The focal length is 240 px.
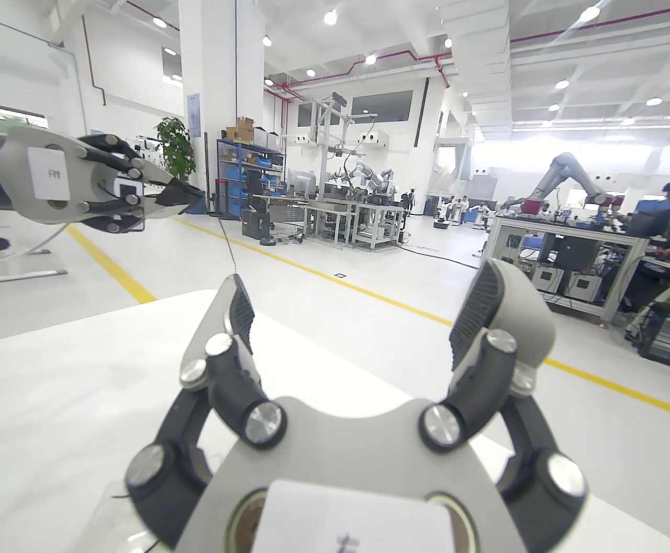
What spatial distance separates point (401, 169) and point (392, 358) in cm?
665.2

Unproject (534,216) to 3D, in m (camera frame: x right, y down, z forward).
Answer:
(2.056, -0.494, 2.663)

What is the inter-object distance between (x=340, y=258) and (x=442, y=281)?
1498mm

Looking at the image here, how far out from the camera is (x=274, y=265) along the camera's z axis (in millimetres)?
2936

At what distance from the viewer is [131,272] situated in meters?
2.195

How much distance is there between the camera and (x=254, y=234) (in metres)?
4.021

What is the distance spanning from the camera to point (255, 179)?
15.413 ft

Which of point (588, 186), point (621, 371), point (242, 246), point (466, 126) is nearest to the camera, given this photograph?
point (621, 371)

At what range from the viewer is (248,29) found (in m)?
4.540

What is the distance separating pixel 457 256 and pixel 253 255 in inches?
146.93

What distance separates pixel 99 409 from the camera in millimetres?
312

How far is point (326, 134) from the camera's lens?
4.240 meters

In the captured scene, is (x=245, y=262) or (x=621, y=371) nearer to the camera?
(x=621, y=371)

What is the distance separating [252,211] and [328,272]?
80.61 inches

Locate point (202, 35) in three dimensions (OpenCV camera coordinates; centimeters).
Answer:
(-264.5, -386.9, 402.5)

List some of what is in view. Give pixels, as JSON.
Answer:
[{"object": "tie", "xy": [231, 253]}]

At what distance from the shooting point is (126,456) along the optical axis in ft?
0.876

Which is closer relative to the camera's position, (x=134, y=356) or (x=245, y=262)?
(x=134, y=356)
